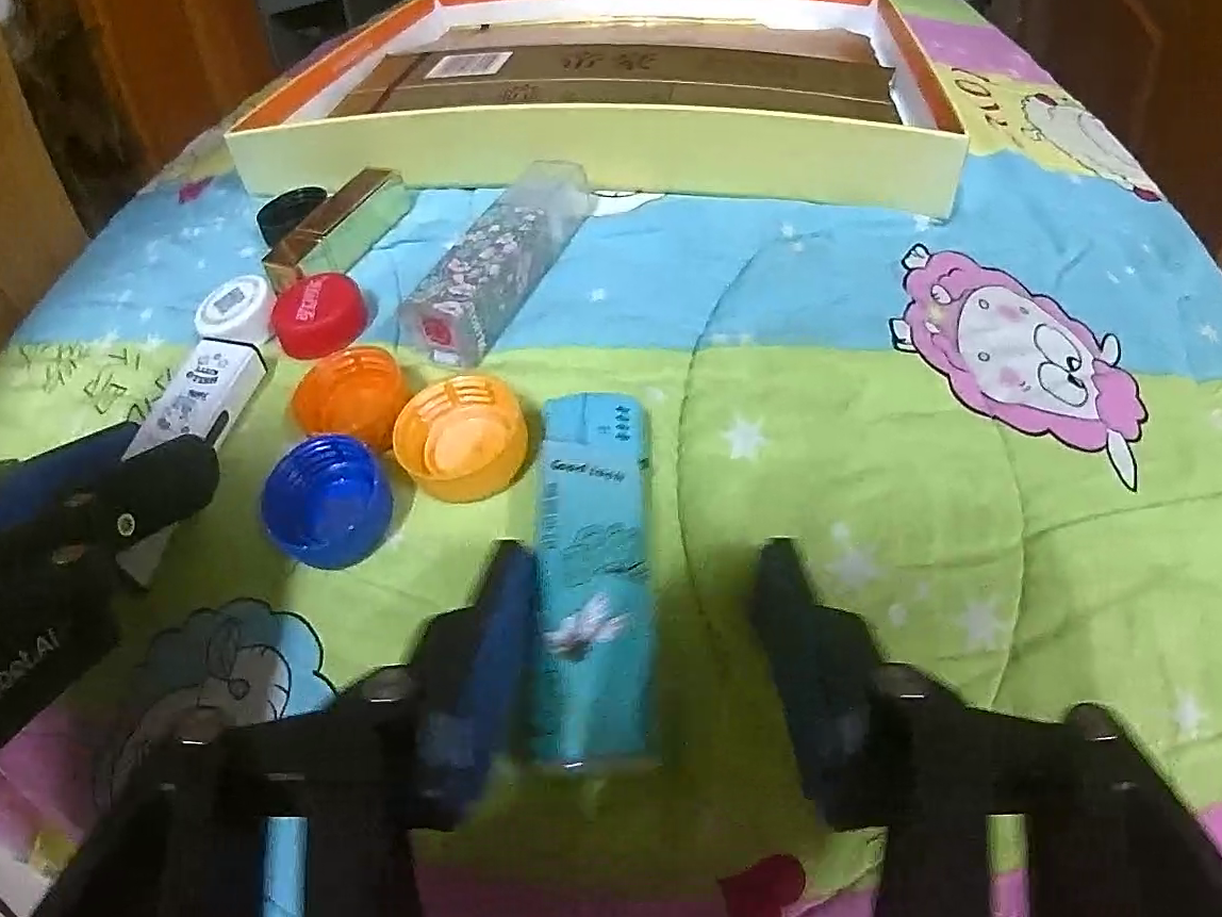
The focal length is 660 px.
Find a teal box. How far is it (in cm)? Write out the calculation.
Pixel: (594, 554)
Opposite edges: (540, 581), (649, 584)
Apparent span = sqrt((649 - 540)^2 + (584 - 581)^2) = 109 px
True span: about 2.0 cm
Depth = focal length * true span / apparent span = 660 * 2.0 / 109 = 12.1 cm
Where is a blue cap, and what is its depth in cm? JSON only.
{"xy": [328, 502], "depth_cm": 13.6}
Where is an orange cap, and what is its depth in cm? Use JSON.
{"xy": [357, 391], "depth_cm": 15.5}
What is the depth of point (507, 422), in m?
0.147
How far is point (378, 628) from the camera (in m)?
0.121
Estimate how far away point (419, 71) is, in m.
0.315
